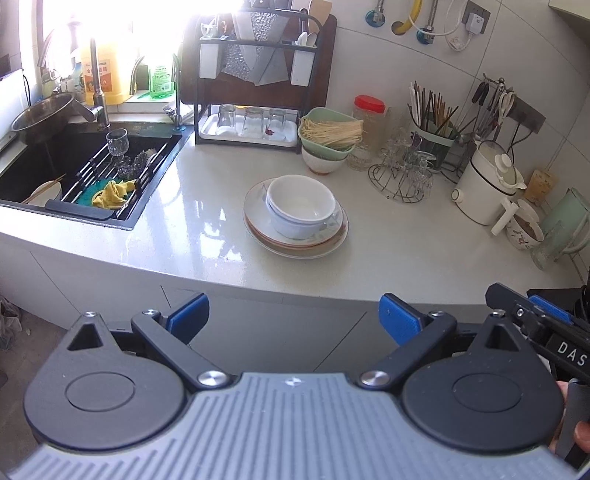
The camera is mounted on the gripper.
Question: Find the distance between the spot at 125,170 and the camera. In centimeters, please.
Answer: 67.5 centimetres.

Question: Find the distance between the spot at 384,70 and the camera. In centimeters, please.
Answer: 69.2 centimetres.

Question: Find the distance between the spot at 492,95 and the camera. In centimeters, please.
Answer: 63.1 centimetres.

